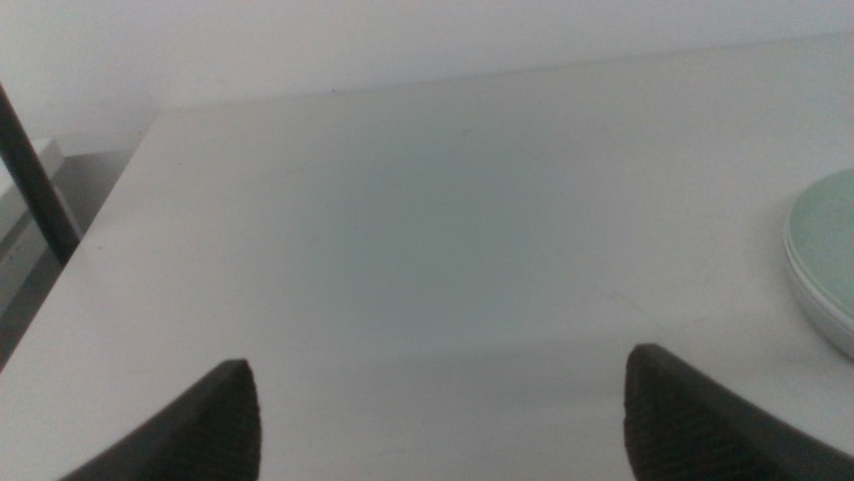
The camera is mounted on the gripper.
Query: How far would the fingers have to move in a straight line to touch the dark post @ x=32, y=174, in mm? Tell me briefly.
Result: Measured from the fingertips, the dark post @ x=32, y=174 is 359 millimetres away.
